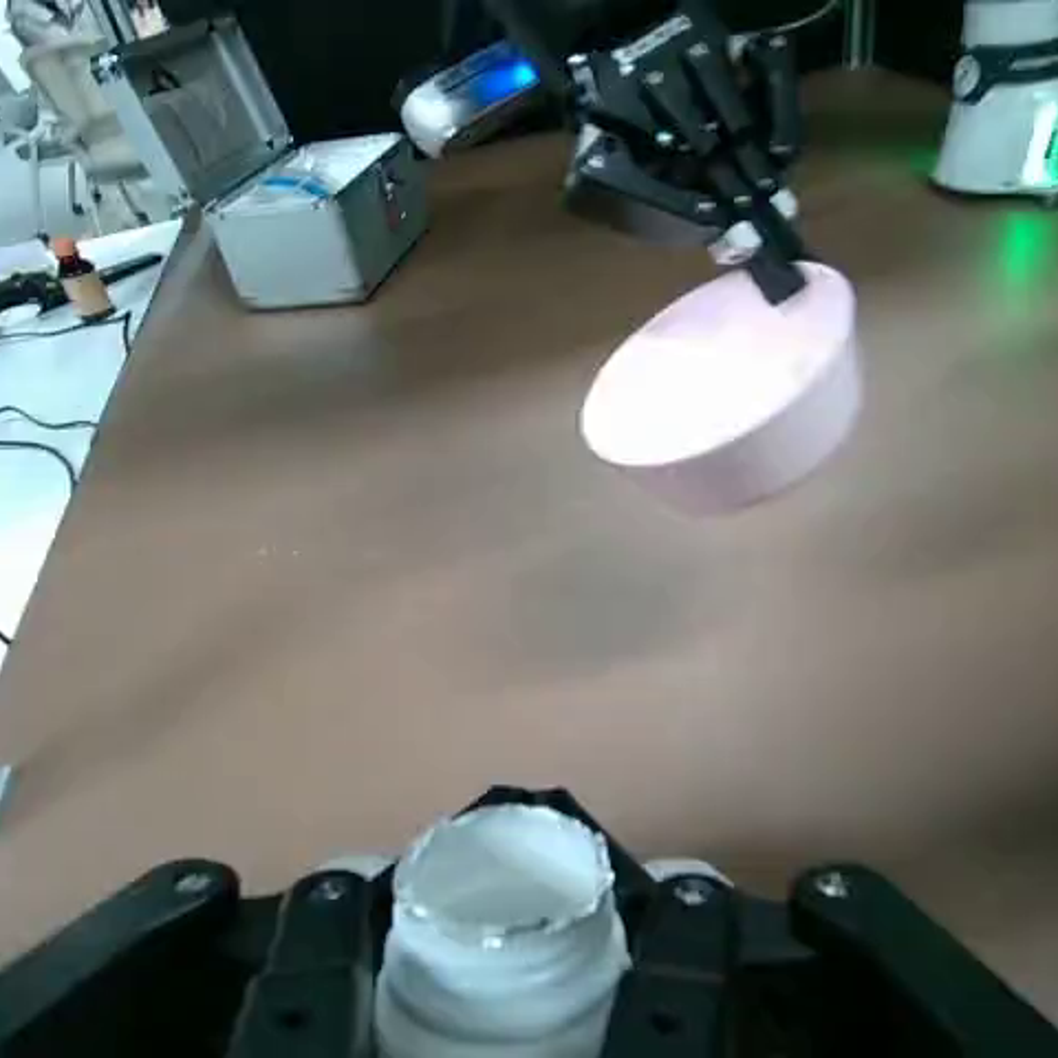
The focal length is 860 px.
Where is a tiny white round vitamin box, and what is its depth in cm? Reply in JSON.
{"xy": [499, 913], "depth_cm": 10.0}
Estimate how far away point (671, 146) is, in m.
0.35
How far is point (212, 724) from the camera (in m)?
0.50
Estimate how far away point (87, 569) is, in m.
0.64
